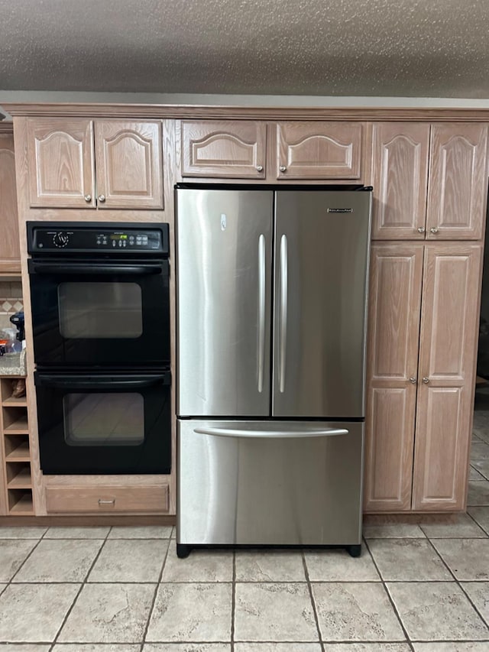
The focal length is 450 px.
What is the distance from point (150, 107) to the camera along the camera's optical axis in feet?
6.97

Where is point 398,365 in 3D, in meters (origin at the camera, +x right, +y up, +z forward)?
(0.79, -0.20, 2.31)

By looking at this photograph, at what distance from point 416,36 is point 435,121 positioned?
0.41 m

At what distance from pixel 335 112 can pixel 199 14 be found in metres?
0.74

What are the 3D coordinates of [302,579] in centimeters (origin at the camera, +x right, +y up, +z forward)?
(26, -114, 203)

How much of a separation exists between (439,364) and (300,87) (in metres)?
1.83

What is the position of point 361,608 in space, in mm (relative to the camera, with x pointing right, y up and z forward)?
(485, -1168, 1854)

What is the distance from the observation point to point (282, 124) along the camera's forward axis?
85.6 inches

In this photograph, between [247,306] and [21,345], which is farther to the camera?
[21,345]

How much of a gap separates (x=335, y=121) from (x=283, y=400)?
1.37 metres

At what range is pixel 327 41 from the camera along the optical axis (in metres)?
2.21

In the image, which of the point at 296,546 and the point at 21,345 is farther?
the point at 21,345

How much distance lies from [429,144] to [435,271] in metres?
0.62

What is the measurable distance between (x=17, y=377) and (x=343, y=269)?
1742mm

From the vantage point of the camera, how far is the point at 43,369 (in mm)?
2240

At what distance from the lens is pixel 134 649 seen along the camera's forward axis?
1641 millimetres

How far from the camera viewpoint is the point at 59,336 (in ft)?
7.28

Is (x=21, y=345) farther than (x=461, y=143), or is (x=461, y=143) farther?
(x=21, y=345)

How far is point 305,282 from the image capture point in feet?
6.73

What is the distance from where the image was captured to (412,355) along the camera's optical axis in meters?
2.31

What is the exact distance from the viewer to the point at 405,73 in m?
2.57
